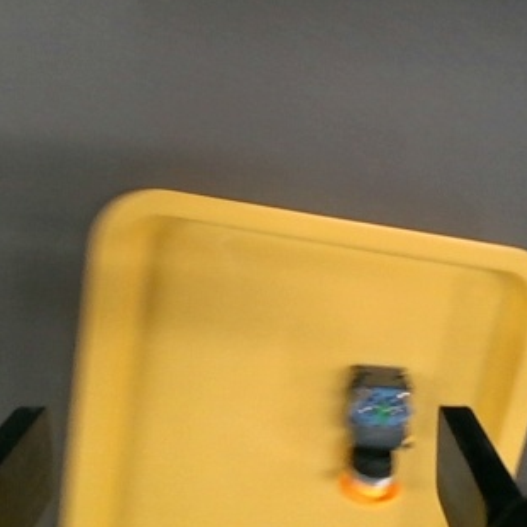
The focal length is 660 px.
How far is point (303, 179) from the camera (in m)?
0.383
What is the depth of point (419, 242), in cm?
36.5
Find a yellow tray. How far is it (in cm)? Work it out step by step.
Position in the image: (230, 315)
Opposite edges: (73, 392), (522, 445)
Size in pixels = sqrt((522 - 73)^2 + (445 - 392)^2) = 452 px
Actual size: about 26.7 cm
Depth = focal length * actual size / size in pixels = 660 * 26.7 / 452 = 39.0 cm
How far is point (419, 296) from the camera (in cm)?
39.7
